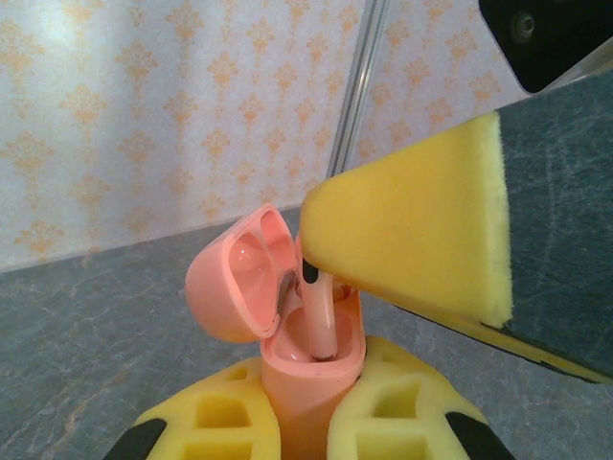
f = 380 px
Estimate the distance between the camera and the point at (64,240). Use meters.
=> Approx. 0.561 m
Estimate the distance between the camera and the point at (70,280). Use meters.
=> Approx. 0.520 m
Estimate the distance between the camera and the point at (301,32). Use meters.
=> Approx. 0.700 m
